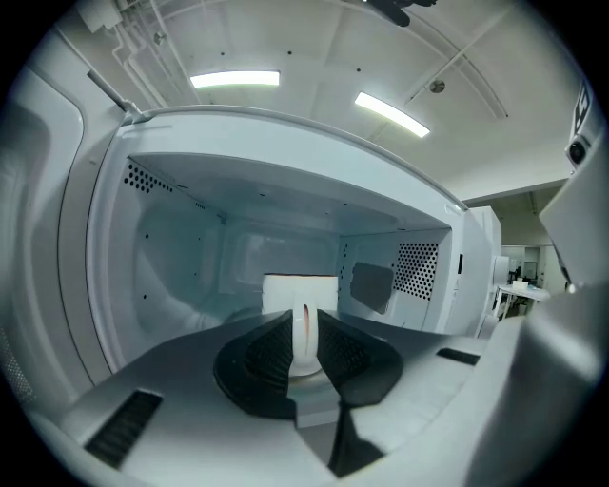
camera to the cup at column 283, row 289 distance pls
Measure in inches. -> 4.5 in.
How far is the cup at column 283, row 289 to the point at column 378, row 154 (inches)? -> 4.9 in.
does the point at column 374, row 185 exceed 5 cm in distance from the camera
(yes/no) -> Yes.
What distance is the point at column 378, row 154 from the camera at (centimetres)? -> 8.4 cm.
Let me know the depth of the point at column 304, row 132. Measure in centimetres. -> 7.2 cm.
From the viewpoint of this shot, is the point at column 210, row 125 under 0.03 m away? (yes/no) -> No.
